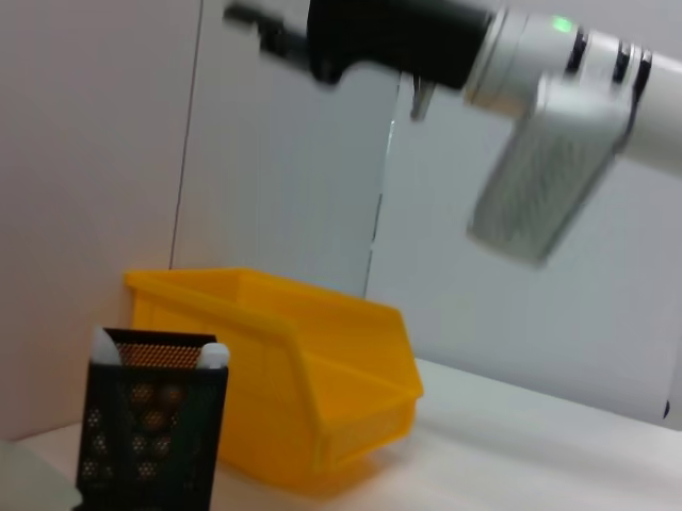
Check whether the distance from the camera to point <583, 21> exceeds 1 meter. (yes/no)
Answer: no
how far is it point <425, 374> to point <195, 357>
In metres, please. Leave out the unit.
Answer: 0.46
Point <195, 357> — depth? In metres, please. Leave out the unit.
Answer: 0.41
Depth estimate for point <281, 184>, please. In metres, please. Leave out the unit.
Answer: 0.71
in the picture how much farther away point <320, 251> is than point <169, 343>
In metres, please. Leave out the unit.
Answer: 0.40
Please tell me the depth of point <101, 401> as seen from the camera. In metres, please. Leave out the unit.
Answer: 0.33
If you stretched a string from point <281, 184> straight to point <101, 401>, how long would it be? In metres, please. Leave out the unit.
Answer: 0.41
